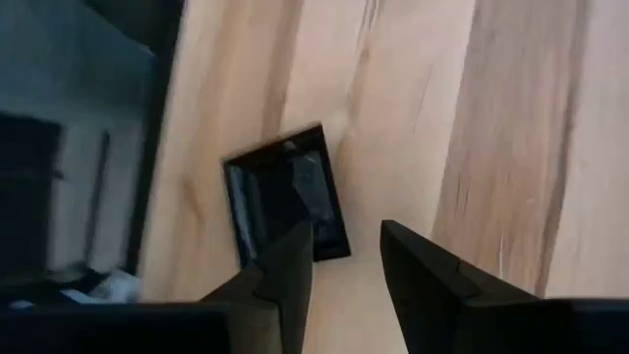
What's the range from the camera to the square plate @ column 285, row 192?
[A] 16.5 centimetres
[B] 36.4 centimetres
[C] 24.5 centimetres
A

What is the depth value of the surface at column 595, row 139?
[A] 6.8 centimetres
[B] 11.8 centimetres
B

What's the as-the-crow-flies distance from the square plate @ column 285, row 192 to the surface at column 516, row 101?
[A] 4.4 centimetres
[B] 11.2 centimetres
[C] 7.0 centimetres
B

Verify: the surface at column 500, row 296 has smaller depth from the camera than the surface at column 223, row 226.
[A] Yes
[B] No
A

